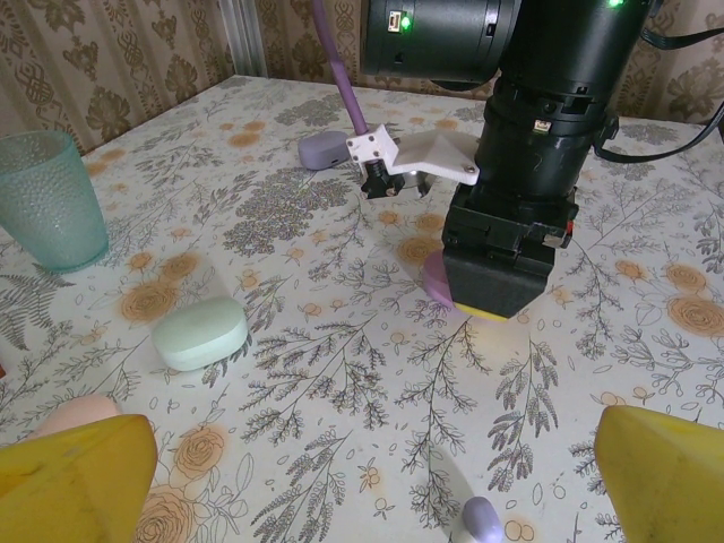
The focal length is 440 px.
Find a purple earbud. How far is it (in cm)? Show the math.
Position in the image: (481, 523)
Endpoints: (462, 519), (499, 519)
Size in the image = 499 - 462 = 37 px
Real size ≈ 1.7 cm
Distance = focal length × real size / size in the image = 440 × 1.7 / 37 = 20.2 cm
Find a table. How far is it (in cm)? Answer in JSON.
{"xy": [338, 373], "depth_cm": 28.1}
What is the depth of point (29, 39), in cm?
47.7
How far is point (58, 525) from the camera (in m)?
0.065
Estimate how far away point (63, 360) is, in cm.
29.9
